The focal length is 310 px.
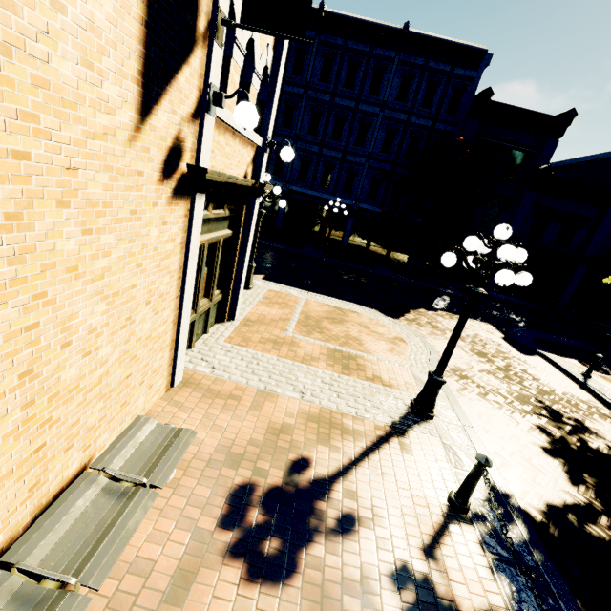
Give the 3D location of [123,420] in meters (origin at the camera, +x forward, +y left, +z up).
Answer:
(3.84, 2.28, -1.45)

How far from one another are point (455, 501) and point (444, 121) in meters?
21.7

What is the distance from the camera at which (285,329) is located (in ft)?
26.5

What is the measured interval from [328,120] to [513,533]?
2186cm

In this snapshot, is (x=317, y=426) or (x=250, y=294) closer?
(x=317, y=426)

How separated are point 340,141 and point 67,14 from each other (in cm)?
2088

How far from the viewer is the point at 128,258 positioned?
10.1 feet

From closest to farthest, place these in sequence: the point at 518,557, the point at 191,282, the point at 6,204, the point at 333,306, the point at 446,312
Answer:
the point at 6,204 → the point at 518,557 → the point at 191,282 → the point at 333,306 → the point at 446,312

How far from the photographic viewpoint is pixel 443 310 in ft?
48.3

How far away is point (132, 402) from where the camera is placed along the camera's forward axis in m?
3.93

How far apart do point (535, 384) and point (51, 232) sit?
37.5 feet

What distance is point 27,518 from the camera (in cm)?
267

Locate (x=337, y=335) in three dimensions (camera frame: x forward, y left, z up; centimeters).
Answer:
(857, -90, -84)

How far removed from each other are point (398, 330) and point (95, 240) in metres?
9.38

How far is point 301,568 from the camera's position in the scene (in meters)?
3.04

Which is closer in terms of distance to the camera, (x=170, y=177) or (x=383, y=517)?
(x=170, y=177)

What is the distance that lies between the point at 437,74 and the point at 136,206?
22.4m

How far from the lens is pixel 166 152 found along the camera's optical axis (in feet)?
10.6

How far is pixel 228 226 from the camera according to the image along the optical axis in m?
6.60

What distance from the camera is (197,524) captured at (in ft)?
10.5

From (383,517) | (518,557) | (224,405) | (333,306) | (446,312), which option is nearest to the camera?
(518,557)

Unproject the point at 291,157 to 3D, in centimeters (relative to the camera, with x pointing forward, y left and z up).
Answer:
(652, 30, 317)

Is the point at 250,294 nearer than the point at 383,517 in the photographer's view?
No
